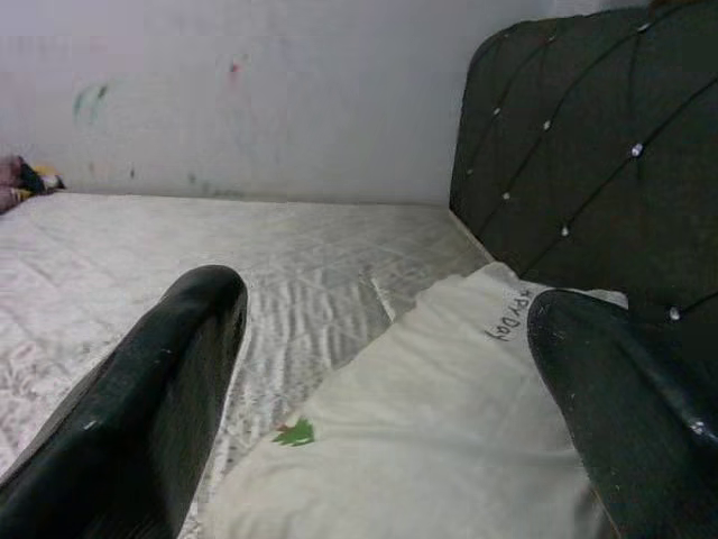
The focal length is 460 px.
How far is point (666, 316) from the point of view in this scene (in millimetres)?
606

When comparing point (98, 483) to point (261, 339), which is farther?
point (261, 339)

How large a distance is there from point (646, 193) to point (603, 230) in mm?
104

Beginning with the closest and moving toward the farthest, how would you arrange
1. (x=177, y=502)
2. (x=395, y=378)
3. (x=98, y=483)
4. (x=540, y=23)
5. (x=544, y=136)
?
(x=98, y=483) < (x=177, y=502) < (x=395, y=378) < (x=544, y=136) < (x=540, y=23)

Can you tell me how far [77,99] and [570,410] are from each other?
62.78 inches

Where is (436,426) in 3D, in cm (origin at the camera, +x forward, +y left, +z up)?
(41.7, -6.9, -14.7)

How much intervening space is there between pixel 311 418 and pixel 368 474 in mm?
95

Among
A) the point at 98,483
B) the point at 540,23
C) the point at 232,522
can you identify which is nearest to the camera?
the point at 98,483

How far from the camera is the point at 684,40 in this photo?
61.4cm

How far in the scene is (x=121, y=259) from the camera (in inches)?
39.94

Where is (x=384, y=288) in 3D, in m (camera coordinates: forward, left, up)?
(0.983, -0.048, -0.048)

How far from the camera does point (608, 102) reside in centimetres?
73.1

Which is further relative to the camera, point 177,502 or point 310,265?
point 310,265

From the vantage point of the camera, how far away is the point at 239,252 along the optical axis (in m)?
1.094

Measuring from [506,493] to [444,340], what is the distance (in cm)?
19.7

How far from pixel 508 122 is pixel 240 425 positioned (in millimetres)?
889

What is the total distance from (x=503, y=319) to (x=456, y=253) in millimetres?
613

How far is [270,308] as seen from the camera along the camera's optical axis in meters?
0.875

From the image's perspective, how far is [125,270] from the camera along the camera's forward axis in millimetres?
971

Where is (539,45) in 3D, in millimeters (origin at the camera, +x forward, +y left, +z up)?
(988, -386, 479)

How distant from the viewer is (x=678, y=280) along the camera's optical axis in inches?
23.18

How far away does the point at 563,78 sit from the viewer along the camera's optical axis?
2.825ft

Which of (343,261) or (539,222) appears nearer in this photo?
(539,222)
